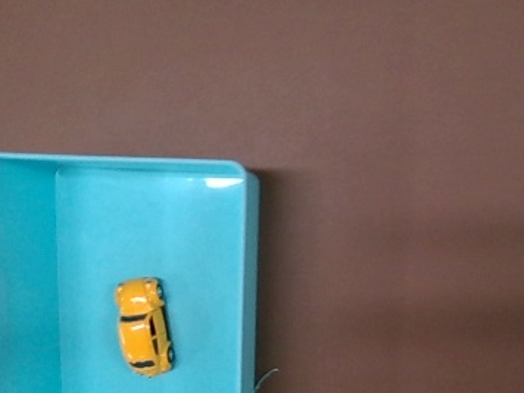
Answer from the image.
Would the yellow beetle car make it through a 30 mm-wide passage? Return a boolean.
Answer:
false
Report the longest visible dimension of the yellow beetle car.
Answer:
approx. 105 mm
